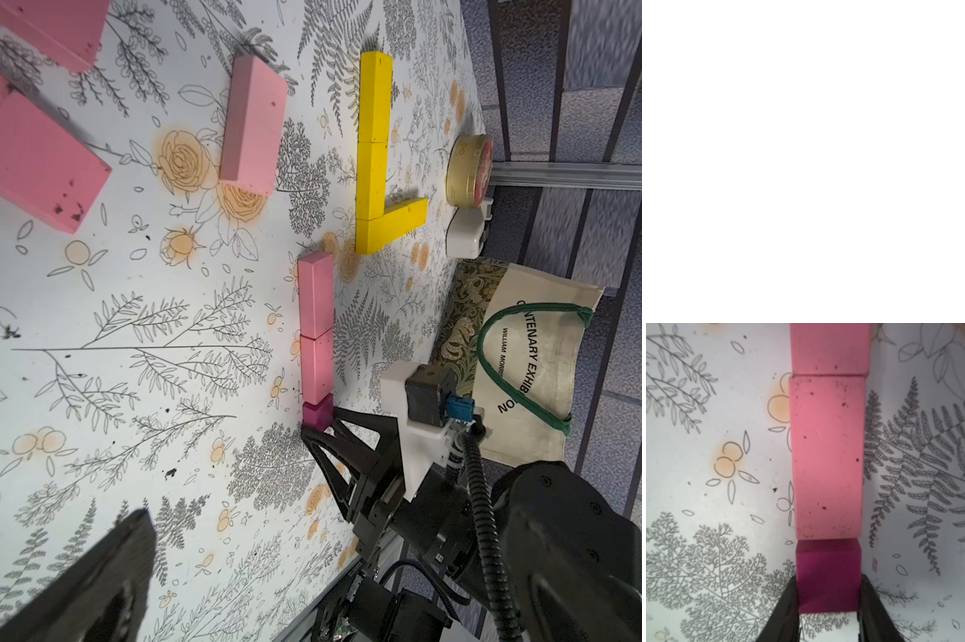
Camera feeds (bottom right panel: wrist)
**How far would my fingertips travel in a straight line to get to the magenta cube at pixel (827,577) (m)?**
about 0.019 m

